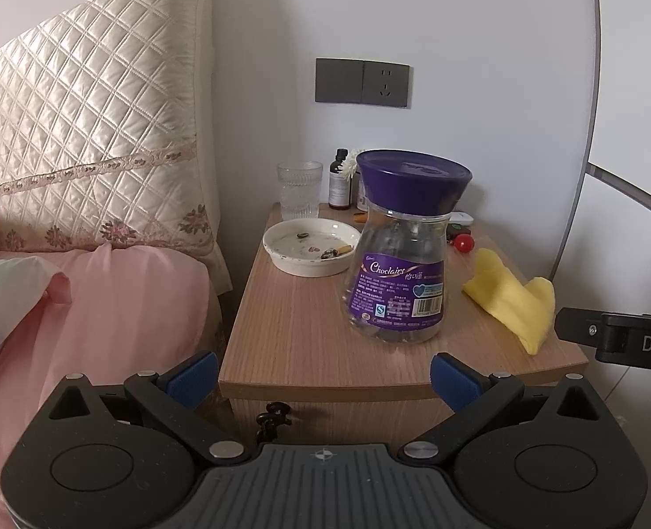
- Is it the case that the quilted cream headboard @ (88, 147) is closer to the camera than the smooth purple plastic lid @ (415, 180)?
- No
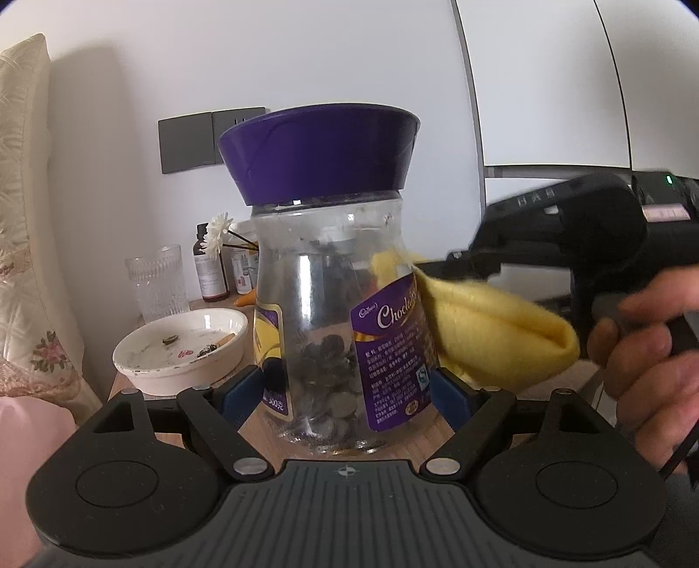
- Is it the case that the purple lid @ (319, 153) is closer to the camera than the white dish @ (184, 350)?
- Yes
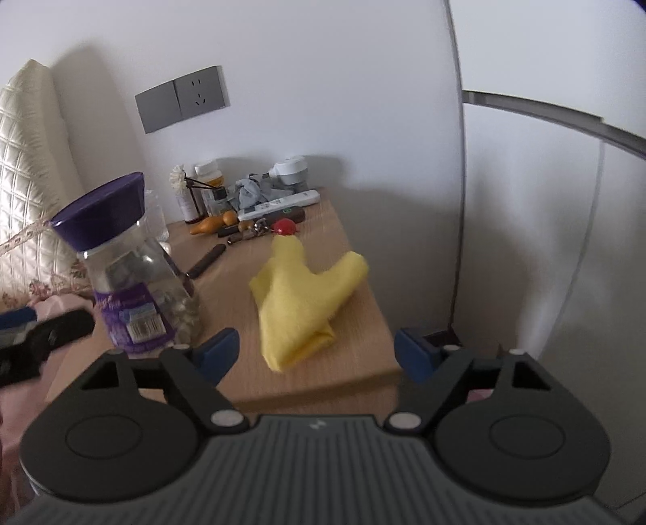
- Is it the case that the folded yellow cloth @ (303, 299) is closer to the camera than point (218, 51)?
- Yes
